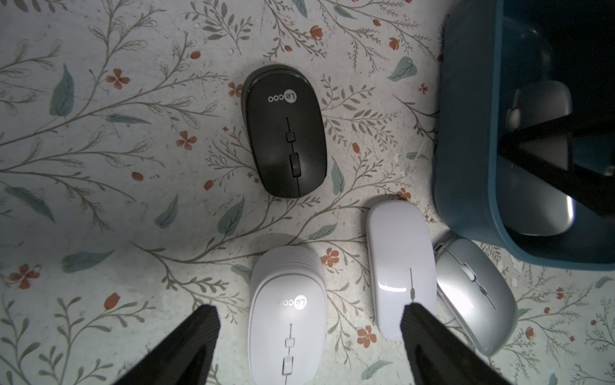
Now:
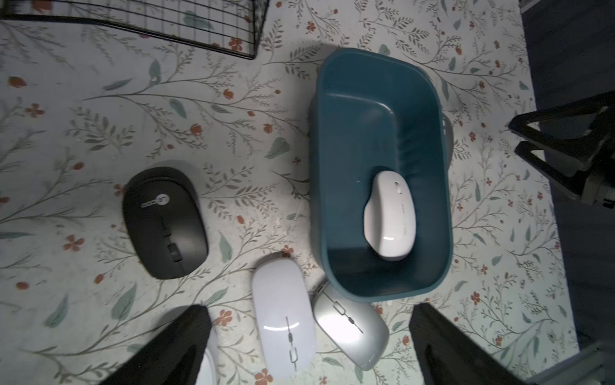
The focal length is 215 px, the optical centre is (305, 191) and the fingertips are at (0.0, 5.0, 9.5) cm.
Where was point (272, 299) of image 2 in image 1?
[393, 243]
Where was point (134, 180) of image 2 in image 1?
[255, 73]
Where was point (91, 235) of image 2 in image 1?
[204, 136]
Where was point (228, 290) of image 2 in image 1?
[337, 227]
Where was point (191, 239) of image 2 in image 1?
[313, 153]
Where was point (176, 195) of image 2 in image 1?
[304, 95]
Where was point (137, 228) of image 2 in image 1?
[259, 127]
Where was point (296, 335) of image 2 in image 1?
[418, 292]
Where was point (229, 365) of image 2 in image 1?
[332, 312]
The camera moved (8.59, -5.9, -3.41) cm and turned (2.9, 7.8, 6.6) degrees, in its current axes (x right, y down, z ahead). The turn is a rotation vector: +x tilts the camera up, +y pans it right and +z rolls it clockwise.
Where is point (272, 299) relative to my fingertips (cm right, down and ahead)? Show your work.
In image 1: (393, 243)
Lens distortion: small
Corrected for the turn = (393, 243) rotated by (-2.9, -7.8, -6.6) degrees = (367, 243)
Shift in x = 367 - 272 = 95 px
Pixels from centre = 367 - 305 = 62 px
Depth = (focal length * move right - pixels from centre * move ahead) / shift = (215 * 8.59 - 62 * (-3.41)) / 95 = (1846.85 - (-211.42)) / 95 = 2058.27 / 95 = 21.7 cm
Right of the camera: about -3.4 cm
Down from the camera: about 10.1 cm
From the fingertips = (right, down, depth) - fingertips = (-3.4, 10.1, 21.7) - (0.0, 5.0, 9.5) = (-3.4, 5.1, 12.2) cm
Between the fingers? no
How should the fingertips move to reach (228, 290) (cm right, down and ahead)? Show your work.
In image 1: (337, 227)
Lens distortion: small
Corrected for the turn = (337, 227) rotated by (-2.9, -7.8, -6.6) degrees = (312, 236)
Shift in x = 312 - 228 = 84 px
Pixels from centre = 312 - 305 = 7 px
Depth = (focal length * move right - pixels from centre * move ahead) / shift = (215 * 8.59 - 7 * (-3.41)) / 84 = (1846.85 - (-23.87)) / 84 = 1870.72 / 84 = 22.3 cm
Right of the camera: about -8.0 cm
Down from the camera: about 9.6 cm
From the fingertips = (right, down, depth) - fingertips = (-8.0, 9.6, 22.3) - (0.0, 5.0, 9.5) = (-8.0, 4.6, 12.8) cm
Between the fingers? no
